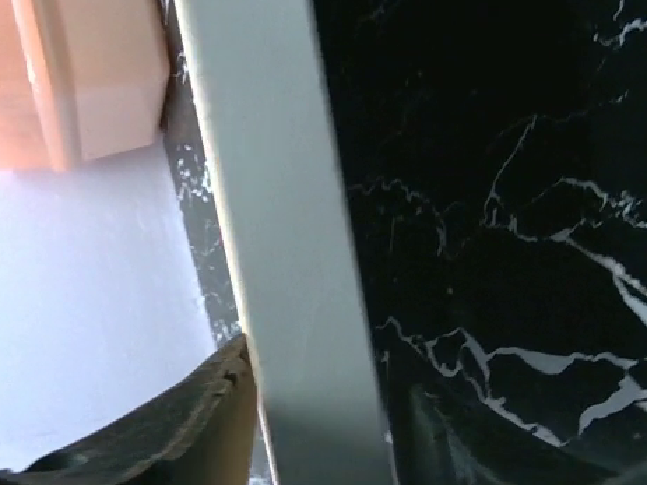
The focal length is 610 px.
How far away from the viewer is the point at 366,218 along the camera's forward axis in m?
0.264

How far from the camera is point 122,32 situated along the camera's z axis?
1.786ft

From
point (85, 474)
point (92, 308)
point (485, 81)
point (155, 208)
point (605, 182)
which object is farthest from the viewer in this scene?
point (155, 208)

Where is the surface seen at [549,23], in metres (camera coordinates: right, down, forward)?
(0.056, -0.054, 0.151)

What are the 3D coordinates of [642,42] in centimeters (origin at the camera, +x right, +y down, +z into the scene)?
(6.8, -4.2, 12.9)

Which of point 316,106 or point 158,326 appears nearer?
point 316,106

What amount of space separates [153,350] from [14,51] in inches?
13.09

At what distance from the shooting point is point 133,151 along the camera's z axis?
720 millimetres

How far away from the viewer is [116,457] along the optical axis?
7.4 cm

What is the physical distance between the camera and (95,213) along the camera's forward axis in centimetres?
69.2

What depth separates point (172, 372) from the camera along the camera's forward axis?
67.7 centimetres

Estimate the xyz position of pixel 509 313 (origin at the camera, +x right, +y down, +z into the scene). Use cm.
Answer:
(5.8, 2.2, 18.7)

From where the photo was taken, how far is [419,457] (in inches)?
3.68

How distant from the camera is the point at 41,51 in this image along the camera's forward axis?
0.506 metres

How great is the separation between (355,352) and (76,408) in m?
0.615

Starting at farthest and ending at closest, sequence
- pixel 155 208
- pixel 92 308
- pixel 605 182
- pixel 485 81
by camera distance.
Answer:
pixel 155 208 > pixel 92 308 > pixel 485 81 > pixel 605 182

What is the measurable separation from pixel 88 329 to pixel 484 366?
556 mm

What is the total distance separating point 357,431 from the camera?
109mm

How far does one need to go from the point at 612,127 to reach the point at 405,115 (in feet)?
0.295

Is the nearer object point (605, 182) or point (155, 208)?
point (605, 182)

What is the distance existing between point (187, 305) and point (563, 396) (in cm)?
57.6

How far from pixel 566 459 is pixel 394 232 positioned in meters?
0.171

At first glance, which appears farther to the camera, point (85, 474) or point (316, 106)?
point (316, 106)
